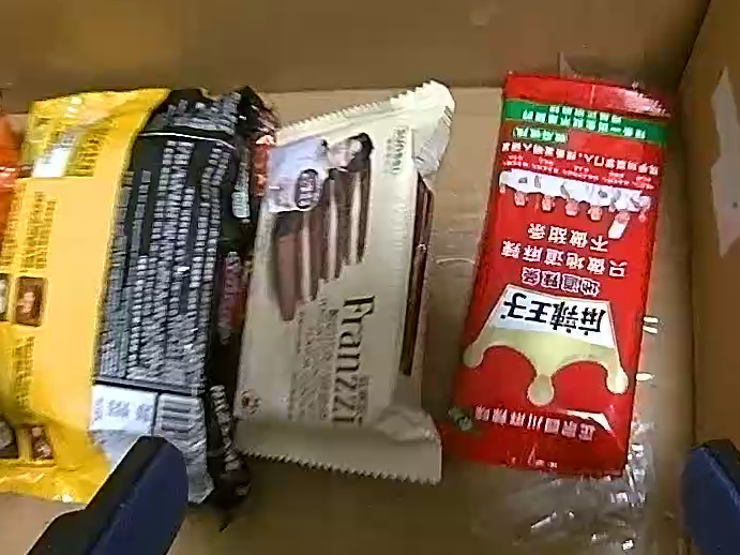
Swinging the camera left or right would put the yellow panda bag at (118, 290) farther from the centre of view. Which is it?
[a] right [b] left
-> [a]
If the yellow panda bag at (118, 290) were shoved to the right across the picture, would it head toward the edge or the middle?
[a] the edge [b] the middle
-> [b]
Does the right half of the photo contain more or less of the red pack than the left half?
[a] less [b] more
-> [b]
